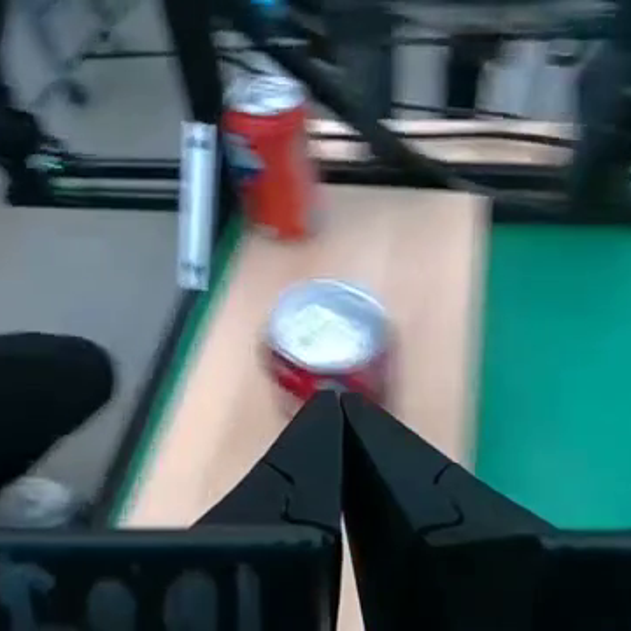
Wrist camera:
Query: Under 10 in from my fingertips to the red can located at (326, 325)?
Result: Yes
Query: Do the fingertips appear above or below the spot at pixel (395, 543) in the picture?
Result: Above
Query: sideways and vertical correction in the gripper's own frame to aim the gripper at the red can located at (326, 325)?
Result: 0.3 in right / 1.7 in down
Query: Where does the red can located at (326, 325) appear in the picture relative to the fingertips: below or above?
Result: Above
